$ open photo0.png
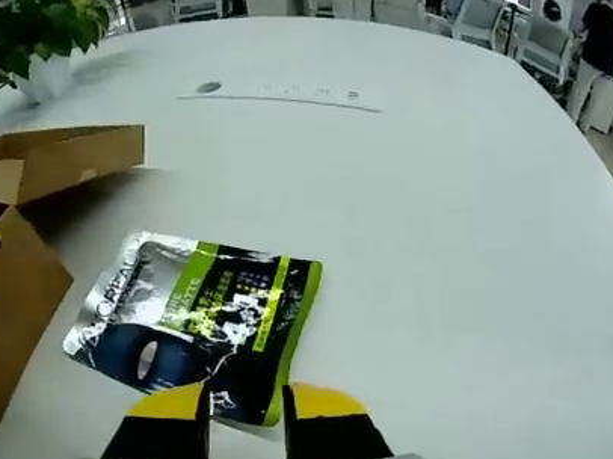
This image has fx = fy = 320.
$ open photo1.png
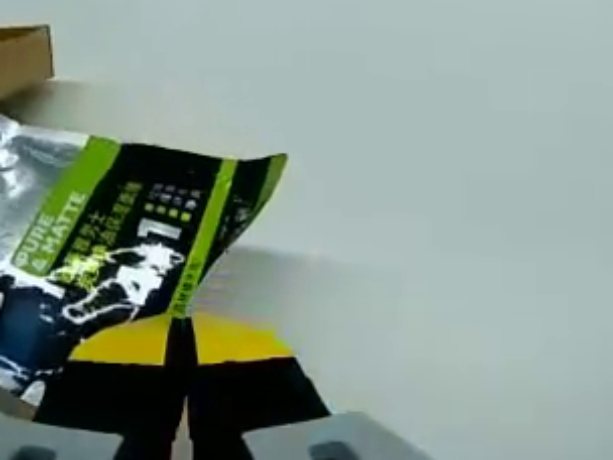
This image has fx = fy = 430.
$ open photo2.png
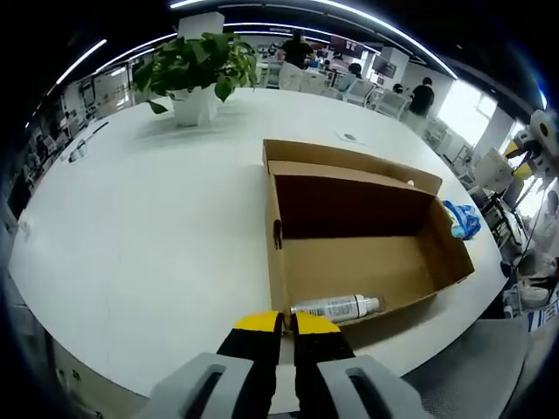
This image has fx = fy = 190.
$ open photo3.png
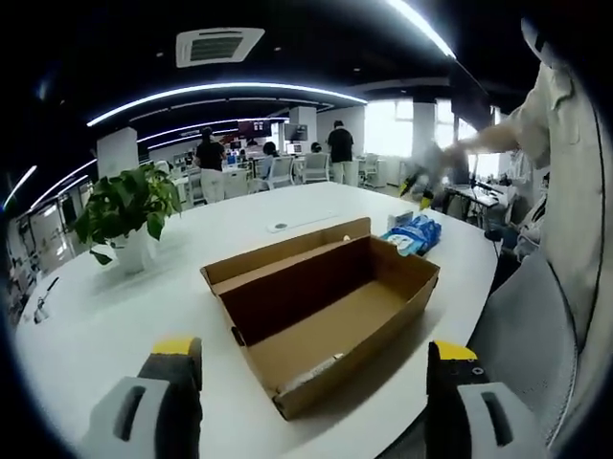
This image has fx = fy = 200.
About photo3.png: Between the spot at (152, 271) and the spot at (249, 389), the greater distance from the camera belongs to the spot at (152, 271).
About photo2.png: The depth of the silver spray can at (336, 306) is 17.6 cm.
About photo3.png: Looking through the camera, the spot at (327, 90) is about 360.4 cm away.
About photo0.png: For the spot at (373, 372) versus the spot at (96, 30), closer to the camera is the spot at (373, 372).
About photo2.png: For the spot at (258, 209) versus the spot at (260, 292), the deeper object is the spot at (258, 209).
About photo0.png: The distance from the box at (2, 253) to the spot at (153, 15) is 544.5 cm.
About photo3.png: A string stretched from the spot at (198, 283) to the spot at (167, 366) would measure 38.5 cm.
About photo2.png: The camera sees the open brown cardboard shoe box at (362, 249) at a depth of 25.9 cm.
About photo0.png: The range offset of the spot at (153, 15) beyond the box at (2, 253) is 365.6 cm.
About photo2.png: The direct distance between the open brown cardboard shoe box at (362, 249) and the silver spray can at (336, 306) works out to 11.5 cm.
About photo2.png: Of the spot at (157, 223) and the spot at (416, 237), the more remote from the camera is the spot at (416, 237).
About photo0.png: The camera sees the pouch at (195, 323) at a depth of 18.8 cm.
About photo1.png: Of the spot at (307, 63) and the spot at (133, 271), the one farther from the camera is the spot at (307, 63).
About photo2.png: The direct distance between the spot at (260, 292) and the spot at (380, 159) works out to 36.7 cm.
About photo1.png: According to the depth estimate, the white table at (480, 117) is 25.1 cm from the camera.
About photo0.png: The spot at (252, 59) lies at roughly 51.5 cm from the camera.
